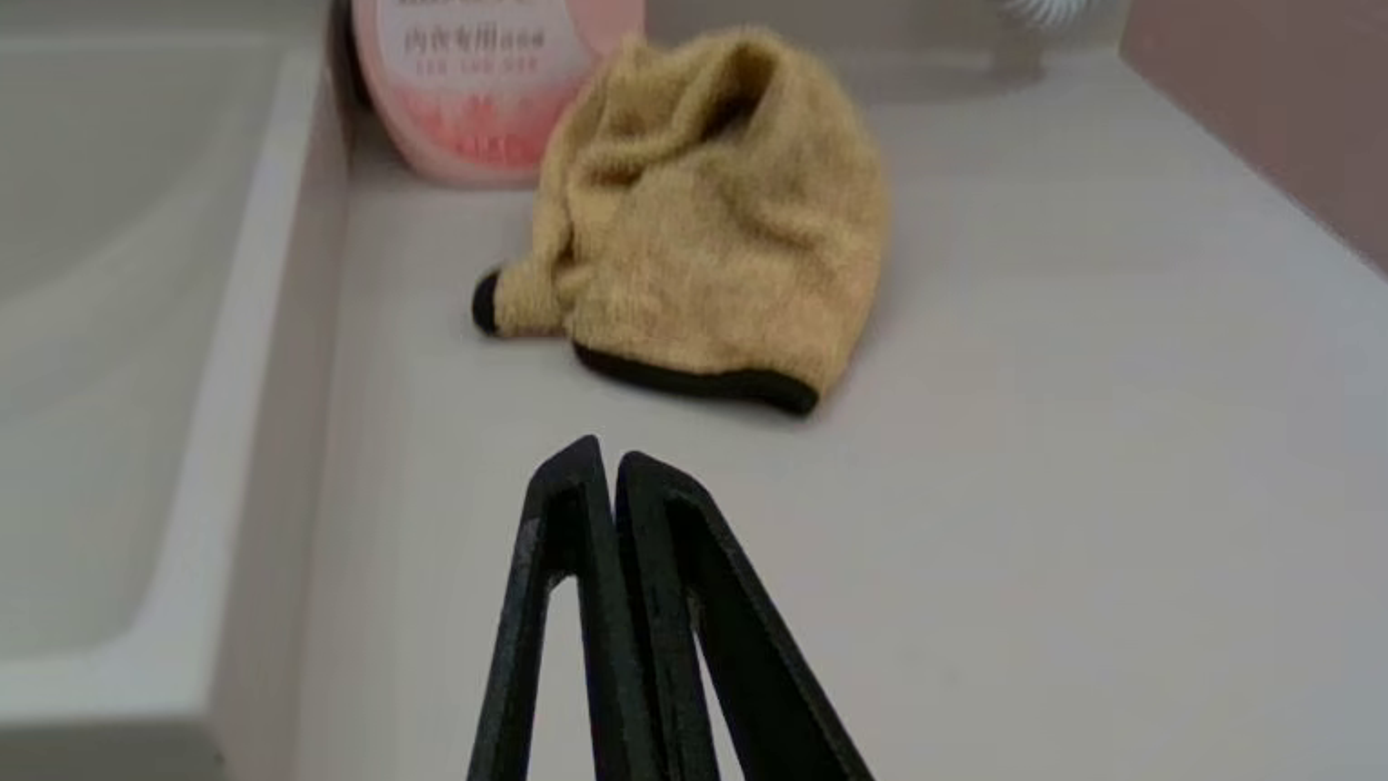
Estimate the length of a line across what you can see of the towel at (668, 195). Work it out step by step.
Actual span: about 12.2 cm
Edge pixels: (545, 153), (879, 269)
Span in pixels = sqrt((879 - 545)^2 + (269 - 153)^2) = 354 px
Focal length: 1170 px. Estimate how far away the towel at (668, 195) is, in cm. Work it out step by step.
Depth = focal length * actual span / span in pixels = 1170 * 12.2 / 354 = 40.3 cm
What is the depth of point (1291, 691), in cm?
27.4
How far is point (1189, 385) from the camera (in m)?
0.362
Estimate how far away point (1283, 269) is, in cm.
40.9
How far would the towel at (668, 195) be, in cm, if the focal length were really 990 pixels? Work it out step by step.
Depth = focal length * actual span / span in pixels = 990 * 12.2 / 354 = 34.1 cm
